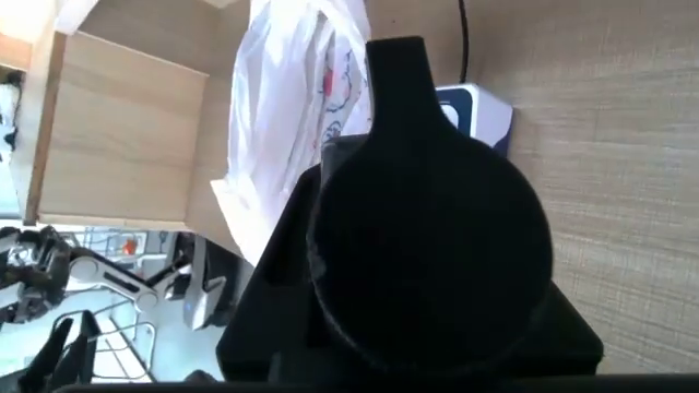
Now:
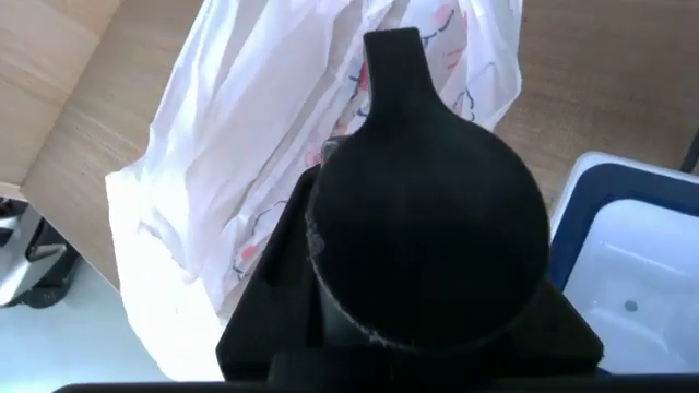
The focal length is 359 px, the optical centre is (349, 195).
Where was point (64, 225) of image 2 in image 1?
[210, 233]
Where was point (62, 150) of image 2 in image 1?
[198, 192]
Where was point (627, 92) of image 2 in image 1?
[447, 44]
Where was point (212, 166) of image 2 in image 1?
[264, 167]
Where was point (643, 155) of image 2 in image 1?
[456, 78]
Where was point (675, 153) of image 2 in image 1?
[469, 70]
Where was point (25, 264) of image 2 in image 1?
[204, 295]
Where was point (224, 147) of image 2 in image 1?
[267, 155]
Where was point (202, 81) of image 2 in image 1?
[244, 124]
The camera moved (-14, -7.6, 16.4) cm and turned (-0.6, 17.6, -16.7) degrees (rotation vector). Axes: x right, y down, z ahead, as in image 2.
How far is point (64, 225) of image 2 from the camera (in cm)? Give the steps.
In image 1: (210, 233)
Lens distortion: small
With the camera's turn undone = (210, 233) rotated by (0.6, -17.6, 16.7) degrees = (56, 168)
Disparity in y = 168 - 225 = -57 px
Pixels from centre = 168 - 195 = -27 px
Depth = (focal length · move down - pixels from centre · move ahead) / disparity = (359 · (-7.6) - (-27) · 16.4) / (-57) = (-2728.4 - (-442.8)) / (-57) = -2285.6 / (-57) = 40.1 cm
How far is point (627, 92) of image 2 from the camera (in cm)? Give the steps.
In image 1: (447, 44)
Lens distortion: small
With the camera's turn undone = (447, 44) rotated by (0.6, -17.6, 16.7) degrees = (374, 65)
Disparity in x = 374 - 627 = -253 px
Pixels from centre = 374 - 349 = 25 px
Depth = (focal length · move right - pixels from centre · move ahead) / disparity = (359 · (-14) - 25 · 16.4) / (-253) = (-5026 - 410) / (-253) = -5436 / (-253) = 21.5 cm
